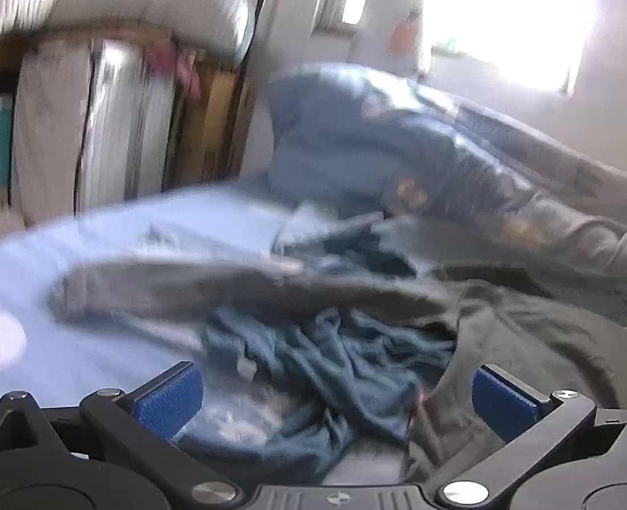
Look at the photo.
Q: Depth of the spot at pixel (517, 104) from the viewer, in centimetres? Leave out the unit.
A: 120.5
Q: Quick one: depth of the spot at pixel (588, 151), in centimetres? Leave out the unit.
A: 114.9
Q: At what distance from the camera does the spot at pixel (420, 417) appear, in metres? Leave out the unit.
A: 0.291
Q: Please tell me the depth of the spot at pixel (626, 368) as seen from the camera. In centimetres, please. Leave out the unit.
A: 36.7
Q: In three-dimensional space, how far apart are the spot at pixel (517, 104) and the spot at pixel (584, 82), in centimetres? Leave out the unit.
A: 25.9
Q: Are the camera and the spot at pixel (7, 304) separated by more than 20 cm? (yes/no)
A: Yes.
